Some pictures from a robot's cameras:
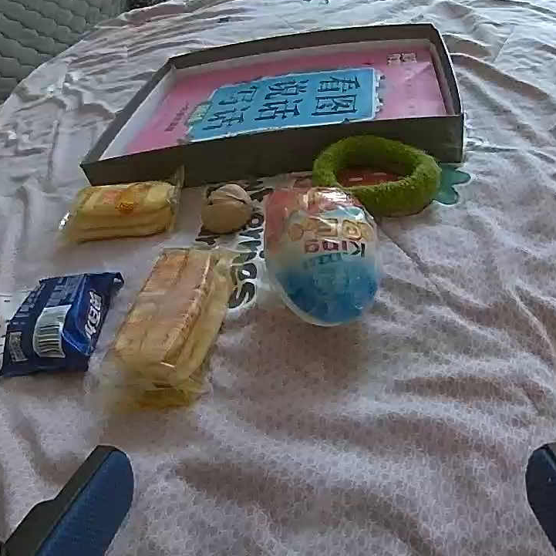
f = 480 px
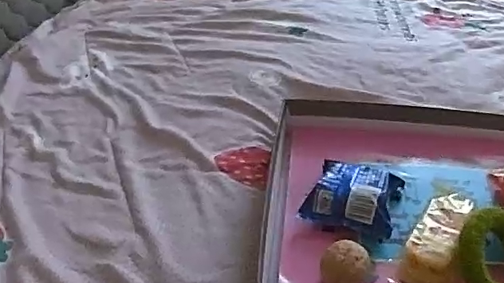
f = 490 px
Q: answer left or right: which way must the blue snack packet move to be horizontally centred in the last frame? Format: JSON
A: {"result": "left"}
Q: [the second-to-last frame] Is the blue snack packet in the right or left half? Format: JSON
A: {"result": "left"}
